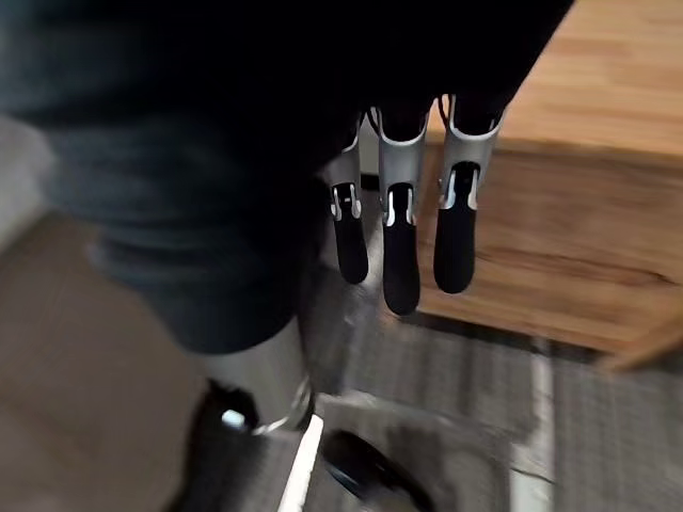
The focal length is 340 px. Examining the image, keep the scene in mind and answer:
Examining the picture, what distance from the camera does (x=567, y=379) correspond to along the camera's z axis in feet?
2.624

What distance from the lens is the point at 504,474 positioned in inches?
27.29

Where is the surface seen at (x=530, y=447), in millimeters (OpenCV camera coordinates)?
(437, 373, 719)

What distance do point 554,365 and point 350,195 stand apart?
910 millimetres

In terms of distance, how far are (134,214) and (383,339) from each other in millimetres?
881

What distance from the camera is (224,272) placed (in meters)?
0.109

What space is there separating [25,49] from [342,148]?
0.073m

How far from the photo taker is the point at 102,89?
0.056m

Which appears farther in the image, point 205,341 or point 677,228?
point 677,228

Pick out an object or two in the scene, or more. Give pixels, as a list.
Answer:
- wooden nightstand (576,203)

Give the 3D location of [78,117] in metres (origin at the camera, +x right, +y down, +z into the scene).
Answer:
(-0.047, -0.029, 0.064)

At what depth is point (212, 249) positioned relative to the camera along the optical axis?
0.336 feet

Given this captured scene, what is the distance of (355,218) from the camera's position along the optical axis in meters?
0.154

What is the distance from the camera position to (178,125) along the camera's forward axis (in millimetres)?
74

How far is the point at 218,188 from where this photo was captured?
89 mm

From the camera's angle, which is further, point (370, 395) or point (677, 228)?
point (370, 395)

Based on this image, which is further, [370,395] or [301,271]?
[370,395]

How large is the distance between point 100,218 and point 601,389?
1012mm
